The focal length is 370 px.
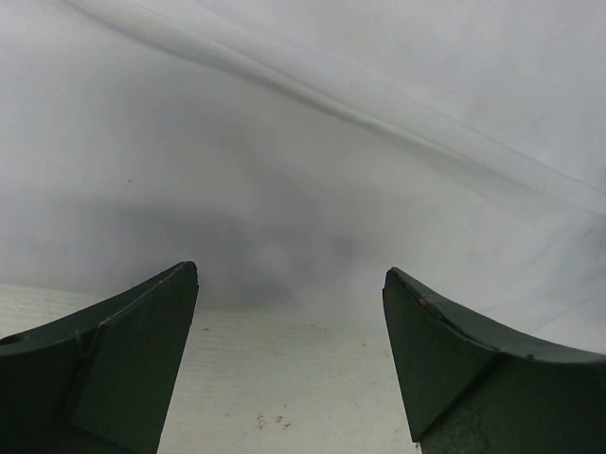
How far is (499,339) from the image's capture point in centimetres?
7.7

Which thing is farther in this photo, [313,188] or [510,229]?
[510,229]

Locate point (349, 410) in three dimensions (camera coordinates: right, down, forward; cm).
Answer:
(3.0, 11.0, 22.7)

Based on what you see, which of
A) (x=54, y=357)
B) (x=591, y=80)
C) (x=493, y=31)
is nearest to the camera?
(x=54, y=357)

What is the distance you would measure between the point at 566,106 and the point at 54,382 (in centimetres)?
24.0

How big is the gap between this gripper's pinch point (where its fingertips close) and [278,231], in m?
0.026

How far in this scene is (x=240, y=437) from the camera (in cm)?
20.8

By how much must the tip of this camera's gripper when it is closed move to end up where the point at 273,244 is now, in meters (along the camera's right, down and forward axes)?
(-0.008, -0.011, 0.020)

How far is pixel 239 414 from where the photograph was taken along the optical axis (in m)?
0.201

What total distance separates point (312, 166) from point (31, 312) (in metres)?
0.130

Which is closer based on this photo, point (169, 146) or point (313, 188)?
point (169, 146)

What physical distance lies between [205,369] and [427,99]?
6.52 inches

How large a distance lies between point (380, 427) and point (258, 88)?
0.722ft

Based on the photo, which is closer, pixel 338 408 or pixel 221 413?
pixel 221 413

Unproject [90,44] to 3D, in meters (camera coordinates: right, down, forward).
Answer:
(-0.070, -0.062, 0.123)

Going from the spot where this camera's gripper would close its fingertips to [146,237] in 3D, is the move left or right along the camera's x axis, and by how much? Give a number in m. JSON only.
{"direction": "left", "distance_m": 0.058}

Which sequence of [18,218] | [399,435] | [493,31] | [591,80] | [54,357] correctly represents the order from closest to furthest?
[54,357] < [18,218] < [493,31] < [591,80] < [399,435]

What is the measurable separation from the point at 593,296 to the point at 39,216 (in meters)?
0.332

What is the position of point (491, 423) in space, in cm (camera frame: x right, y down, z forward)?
(3.4, 3.4, 6.5)

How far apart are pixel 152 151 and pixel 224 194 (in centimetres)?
3.2

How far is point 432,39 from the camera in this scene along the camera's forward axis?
15.7cm

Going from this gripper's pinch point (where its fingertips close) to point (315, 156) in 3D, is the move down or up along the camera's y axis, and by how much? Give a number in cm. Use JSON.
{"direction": "up", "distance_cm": 4.9}

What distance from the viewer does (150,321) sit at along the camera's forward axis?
0.105m

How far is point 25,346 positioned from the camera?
67 mm

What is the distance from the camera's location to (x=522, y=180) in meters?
0.200

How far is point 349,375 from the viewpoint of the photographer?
21.6cm

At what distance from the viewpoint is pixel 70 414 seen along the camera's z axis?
70mm
